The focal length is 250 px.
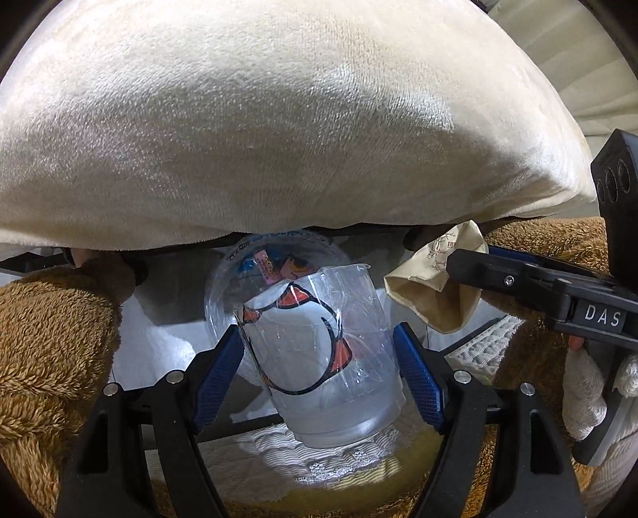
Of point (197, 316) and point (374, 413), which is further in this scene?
point (197, 316)

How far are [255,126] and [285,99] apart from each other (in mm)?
16

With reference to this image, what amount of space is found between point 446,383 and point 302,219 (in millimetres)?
145

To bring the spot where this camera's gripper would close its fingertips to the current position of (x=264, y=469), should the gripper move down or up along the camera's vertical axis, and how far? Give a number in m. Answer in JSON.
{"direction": "down", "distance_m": 0.233}

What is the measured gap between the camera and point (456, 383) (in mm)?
65

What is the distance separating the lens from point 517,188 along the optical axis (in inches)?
7.19

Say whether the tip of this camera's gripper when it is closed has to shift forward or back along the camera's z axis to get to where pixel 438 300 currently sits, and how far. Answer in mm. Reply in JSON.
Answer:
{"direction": "forward", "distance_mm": 23}

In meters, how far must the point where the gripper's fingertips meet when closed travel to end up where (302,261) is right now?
0.356

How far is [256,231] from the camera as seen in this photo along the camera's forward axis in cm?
18.4

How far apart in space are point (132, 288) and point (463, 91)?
49.3 cm

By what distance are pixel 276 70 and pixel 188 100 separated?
0.032 metres

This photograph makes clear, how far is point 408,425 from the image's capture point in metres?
0.294

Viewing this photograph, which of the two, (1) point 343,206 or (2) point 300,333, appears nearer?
(2) point 300,333

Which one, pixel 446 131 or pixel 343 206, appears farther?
pixel 343 206

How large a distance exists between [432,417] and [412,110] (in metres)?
0.122

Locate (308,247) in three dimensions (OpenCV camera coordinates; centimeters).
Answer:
(-2.2, -3.3, 42.9)

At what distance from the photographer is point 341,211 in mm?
181

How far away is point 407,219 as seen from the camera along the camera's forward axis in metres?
0.228

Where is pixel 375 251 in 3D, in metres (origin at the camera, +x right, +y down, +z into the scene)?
(0.133, -0.036, 0.588)

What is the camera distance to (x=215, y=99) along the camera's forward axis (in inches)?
2.56

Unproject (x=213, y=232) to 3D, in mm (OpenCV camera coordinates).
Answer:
(-78, -25, 167)

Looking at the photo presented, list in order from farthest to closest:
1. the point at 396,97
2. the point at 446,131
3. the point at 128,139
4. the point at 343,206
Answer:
the point at 343,206 → the point at 446,131 → the point at 396,97 → the point at 128,139

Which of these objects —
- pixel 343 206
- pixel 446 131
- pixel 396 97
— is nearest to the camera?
pixel 396 97

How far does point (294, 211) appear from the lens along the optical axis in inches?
6.42

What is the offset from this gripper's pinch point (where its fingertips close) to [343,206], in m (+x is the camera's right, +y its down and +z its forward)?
(0.017, -0.077, 0.040)

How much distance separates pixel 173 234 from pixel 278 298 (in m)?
0.110

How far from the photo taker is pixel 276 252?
47.7 cm
